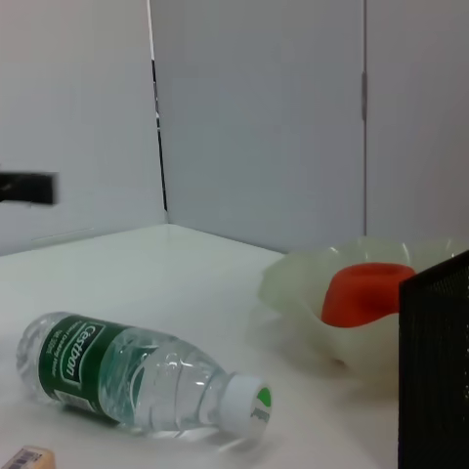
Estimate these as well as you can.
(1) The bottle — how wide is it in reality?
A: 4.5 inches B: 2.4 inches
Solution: B
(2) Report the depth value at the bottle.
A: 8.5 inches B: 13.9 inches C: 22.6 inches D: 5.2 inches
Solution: B
